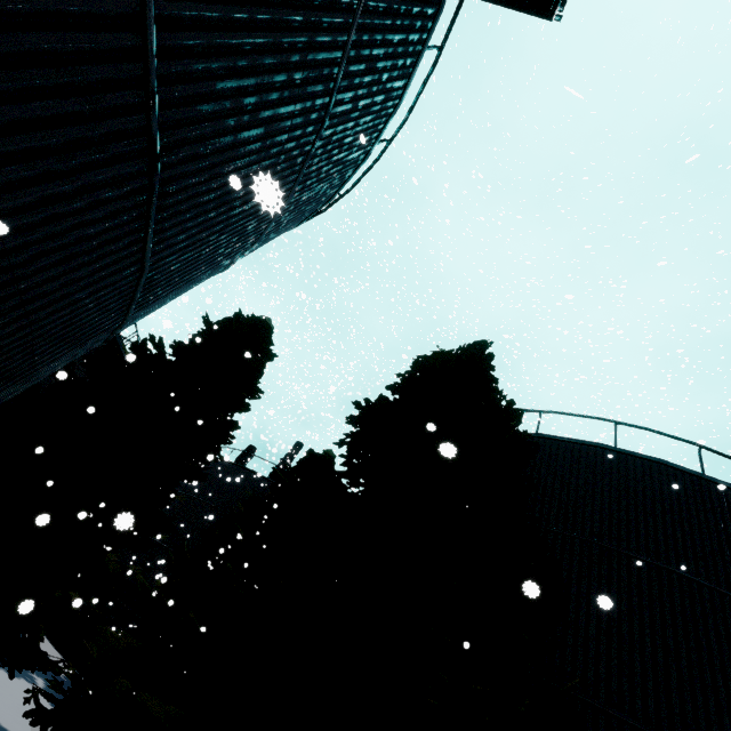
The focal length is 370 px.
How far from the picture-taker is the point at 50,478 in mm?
9242

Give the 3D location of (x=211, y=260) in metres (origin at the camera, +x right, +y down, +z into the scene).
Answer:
(-2.71, -1.85, 6.45)

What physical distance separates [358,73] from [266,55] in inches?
91.0

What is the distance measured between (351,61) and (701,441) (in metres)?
10.9

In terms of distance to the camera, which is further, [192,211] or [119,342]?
[119,342]

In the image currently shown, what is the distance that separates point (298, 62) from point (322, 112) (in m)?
1.14

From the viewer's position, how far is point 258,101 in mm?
4094

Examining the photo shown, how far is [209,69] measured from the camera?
130 inches

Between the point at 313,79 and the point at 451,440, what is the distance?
5.50 m

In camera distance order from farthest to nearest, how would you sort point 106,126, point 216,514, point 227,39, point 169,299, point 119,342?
point 216,514, point 119,342, point 169,299, point 227,39, point 106,126

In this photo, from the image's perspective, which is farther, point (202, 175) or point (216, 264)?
point (216, 264)

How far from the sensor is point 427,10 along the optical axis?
20.2ft

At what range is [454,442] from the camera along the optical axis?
239 inches

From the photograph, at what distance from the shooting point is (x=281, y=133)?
483 centimetres

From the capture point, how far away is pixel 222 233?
5.62m

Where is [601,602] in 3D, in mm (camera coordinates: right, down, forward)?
(2770, 2784, 4293)

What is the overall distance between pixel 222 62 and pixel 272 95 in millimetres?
946

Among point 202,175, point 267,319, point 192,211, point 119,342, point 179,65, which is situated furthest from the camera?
point 119,342

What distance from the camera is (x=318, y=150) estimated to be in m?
6.16

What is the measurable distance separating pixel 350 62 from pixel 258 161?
6.49 feet

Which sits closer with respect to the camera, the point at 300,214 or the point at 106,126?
the point at 106,126

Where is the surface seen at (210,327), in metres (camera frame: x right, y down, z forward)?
(-5.78, -1.43, 13.64)

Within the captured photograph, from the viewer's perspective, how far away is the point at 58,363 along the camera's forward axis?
216 inches
